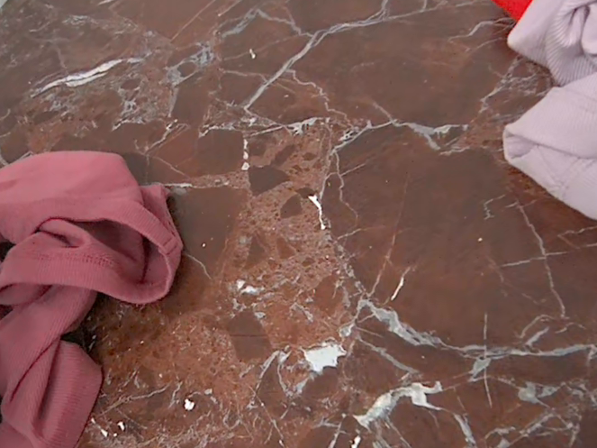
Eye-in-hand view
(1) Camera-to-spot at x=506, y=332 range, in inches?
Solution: 11.8
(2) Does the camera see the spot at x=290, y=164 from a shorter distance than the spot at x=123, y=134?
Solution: Yes.
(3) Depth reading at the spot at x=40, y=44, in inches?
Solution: 24.2
